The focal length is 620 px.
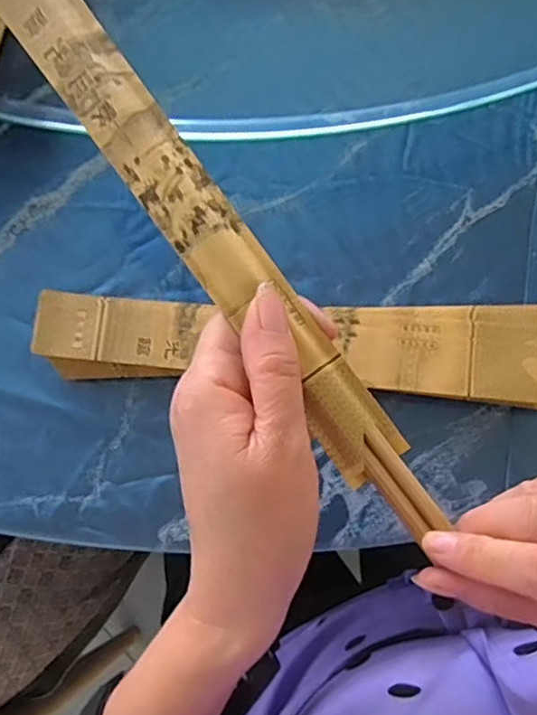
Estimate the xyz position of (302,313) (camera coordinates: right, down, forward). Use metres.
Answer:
(0.014, -0.016, 0.240)

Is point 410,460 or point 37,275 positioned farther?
point 37,275

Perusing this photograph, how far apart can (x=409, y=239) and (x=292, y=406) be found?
0.171 m

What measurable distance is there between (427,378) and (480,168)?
13.3 centimetres

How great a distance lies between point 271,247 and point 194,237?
4.50 inches

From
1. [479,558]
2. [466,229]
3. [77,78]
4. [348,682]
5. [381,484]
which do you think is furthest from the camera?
[466,229]

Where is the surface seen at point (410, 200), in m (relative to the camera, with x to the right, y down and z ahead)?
(0.082, -0.087, 0.356)

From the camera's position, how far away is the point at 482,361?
315mm

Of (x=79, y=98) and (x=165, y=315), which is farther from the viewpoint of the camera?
(x=165, y=315)

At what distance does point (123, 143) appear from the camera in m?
0.250

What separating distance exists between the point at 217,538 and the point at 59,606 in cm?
43.2

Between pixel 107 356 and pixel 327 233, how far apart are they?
0.450 ft

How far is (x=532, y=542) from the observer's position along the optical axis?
0.198 meters

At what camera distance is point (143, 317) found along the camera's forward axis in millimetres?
326

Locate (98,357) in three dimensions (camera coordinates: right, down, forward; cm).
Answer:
(-8.5, 0.2, 32.3)

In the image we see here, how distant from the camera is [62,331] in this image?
12.83 inches

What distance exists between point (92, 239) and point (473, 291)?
0.695 feet

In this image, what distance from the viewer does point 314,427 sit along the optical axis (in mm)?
233

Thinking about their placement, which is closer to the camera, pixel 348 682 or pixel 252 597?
pixel 252 597

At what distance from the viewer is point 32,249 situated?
35.8 centimetres

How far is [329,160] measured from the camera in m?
0.365

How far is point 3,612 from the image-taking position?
1.694ft

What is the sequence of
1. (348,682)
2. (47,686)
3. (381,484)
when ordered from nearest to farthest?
1. (381,484)
2. (348,682)
3. (47,686)
